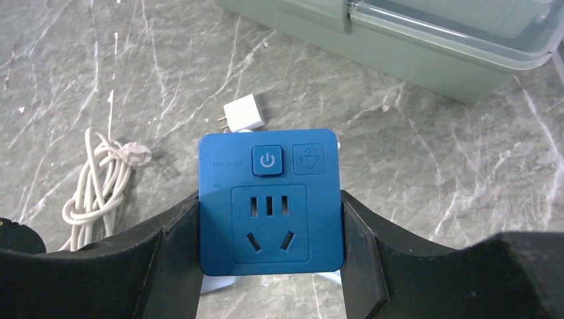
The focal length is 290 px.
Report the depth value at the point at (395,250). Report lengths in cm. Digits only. 6.8
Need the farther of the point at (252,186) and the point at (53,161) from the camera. point at (53,161)
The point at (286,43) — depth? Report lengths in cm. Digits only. 41.6
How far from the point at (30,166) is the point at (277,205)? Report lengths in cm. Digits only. 52.9
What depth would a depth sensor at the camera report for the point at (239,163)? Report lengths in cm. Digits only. 11.7
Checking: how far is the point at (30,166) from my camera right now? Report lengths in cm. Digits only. 45.5
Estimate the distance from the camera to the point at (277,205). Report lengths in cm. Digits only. 11.5
